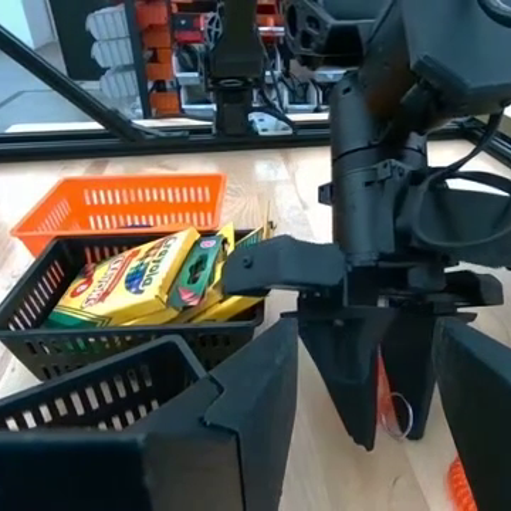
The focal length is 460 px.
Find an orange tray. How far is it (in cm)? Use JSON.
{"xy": [155, 203], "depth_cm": 44.3}
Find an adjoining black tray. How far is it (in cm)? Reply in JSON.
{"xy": [54, 349], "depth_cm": 26.1}
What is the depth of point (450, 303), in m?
0.241
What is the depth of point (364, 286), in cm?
23.2
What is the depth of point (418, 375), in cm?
25.4
